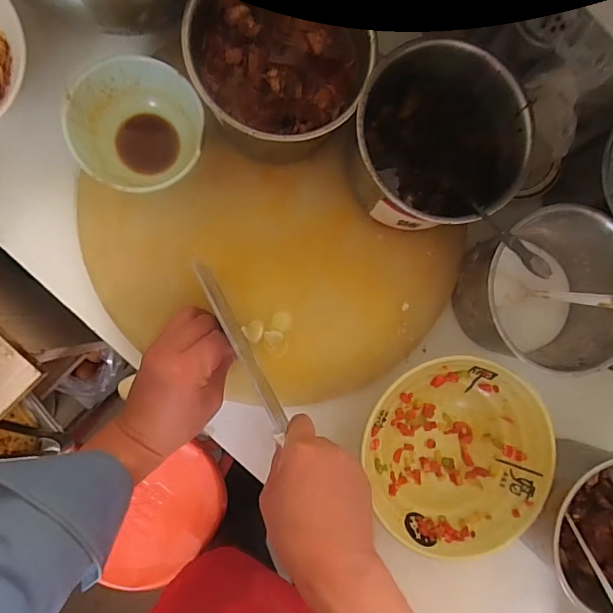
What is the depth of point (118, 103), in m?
0.38
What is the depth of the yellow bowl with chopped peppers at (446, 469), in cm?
44.9
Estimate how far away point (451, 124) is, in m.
0.37
